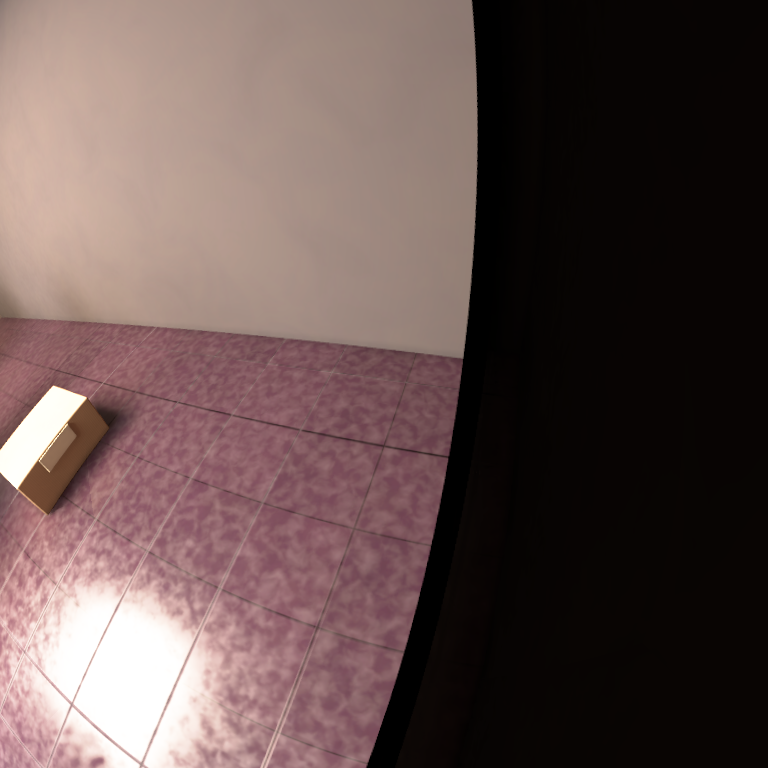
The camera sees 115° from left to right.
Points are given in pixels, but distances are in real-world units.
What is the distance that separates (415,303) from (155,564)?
1.418 metres

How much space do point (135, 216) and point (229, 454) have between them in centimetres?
138.0

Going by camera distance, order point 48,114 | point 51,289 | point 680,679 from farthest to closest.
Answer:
1. point 51,289
2. point 48,114
3. point 680,679

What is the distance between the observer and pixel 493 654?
2.355ft

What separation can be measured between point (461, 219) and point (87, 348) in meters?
2.531

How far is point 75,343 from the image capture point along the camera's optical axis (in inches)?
86.70

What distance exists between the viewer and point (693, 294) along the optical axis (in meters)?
0.203

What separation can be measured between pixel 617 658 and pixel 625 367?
0.903 feet

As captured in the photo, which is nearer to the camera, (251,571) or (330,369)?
(251,571)

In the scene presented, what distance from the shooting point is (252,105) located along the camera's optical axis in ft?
3.638

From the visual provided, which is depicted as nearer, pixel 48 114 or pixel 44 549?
pixel 44 549

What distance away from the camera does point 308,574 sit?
103.9cm

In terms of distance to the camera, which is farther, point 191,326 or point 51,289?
point 51,289

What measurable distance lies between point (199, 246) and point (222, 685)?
1.809 metres

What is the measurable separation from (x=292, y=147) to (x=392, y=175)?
1.307 ft

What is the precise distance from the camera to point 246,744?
649 mm

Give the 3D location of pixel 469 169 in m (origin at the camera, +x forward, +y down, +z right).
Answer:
(1.118, -0.715, 0.285)

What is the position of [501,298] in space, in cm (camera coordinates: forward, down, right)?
(151.3, -35.5, 48.8)

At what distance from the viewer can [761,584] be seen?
0.093m

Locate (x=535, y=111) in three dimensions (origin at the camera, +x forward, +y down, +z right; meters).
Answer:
(0.968, -0.896, 0.498)

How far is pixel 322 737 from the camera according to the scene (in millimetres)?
678

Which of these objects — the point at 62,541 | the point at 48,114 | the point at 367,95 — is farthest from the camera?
the point at 48,114

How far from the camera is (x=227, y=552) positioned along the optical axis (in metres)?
1.096
